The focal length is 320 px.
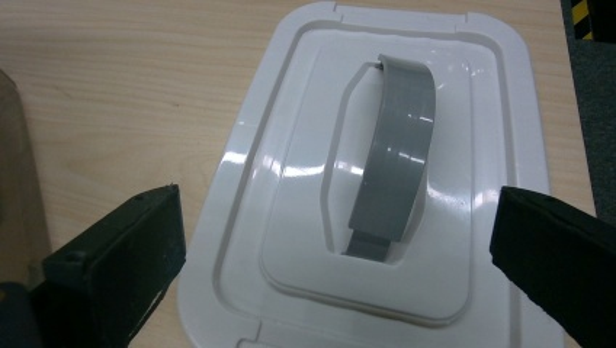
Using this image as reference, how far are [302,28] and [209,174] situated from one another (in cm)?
12.6

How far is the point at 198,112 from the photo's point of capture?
0.686ft

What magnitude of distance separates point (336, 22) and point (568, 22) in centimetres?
129.2

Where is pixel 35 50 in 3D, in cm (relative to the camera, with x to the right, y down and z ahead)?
(-21.9, -10.0, 25.3)

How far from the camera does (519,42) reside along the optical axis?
0.208m

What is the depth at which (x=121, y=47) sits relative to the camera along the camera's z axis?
246 millimetres

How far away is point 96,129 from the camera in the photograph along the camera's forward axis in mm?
210

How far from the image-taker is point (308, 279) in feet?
0.473

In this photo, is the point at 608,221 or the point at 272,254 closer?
the point at 272,254

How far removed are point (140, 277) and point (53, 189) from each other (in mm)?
176

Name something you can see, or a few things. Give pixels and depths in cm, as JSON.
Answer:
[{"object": "white lid", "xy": [291, 174], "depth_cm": 17.2}]

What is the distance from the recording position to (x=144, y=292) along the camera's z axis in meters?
0.065

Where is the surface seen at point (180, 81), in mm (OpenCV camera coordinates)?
(-90, -65, 223)

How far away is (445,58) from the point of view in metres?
0.212

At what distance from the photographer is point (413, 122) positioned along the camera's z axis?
13.8 cm

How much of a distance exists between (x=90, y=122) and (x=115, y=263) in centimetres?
19.9

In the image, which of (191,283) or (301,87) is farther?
(301,87)

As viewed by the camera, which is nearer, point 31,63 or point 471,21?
point 471,21
